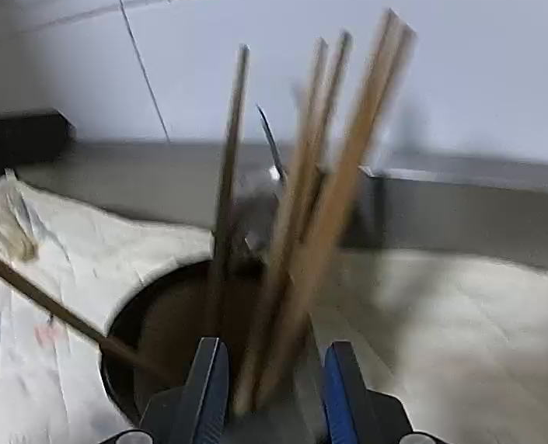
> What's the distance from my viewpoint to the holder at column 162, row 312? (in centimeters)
I'd say 26 cm.
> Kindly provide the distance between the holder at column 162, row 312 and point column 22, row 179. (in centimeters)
Just about 27 cm.
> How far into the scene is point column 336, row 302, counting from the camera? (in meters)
Estimated at 0.34 m.
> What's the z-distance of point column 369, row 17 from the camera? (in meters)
0.24 m.
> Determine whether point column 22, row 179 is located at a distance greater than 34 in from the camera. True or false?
False.
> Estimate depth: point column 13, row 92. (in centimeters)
Looks like 39 cm.
